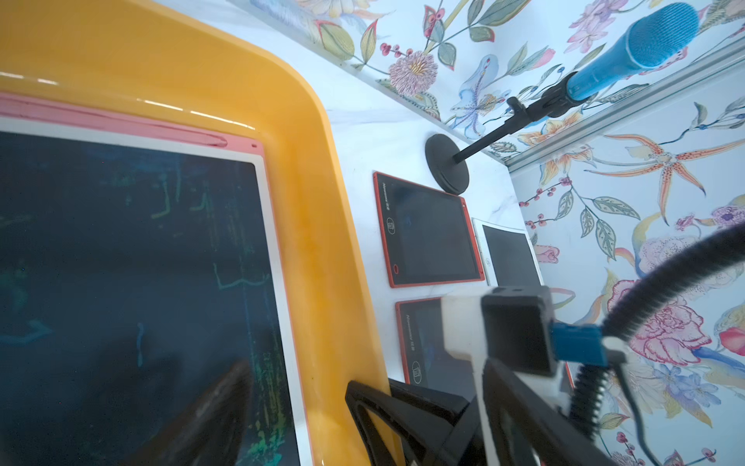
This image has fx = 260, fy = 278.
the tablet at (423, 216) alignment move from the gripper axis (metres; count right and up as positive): (0.079, -0.070)
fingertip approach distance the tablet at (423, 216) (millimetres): 284
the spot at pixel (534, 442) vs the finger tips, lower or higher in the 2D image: lower
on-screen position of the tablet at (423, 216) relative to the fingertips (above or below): above
